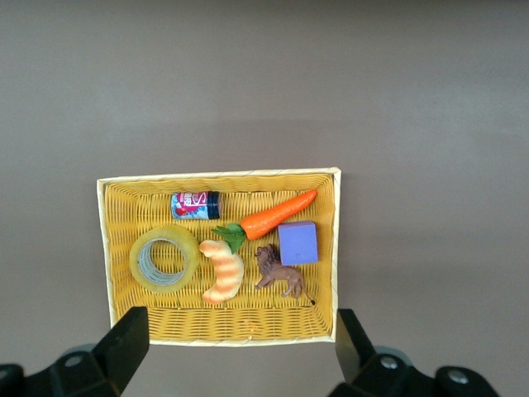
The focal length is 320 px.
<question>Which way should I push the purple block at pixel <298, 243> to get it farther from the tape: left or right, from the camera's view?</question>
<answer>right</answer>
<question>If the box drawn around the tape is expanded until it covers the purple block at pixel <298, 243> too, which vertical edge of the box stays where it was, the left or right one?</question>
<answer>left</answer>
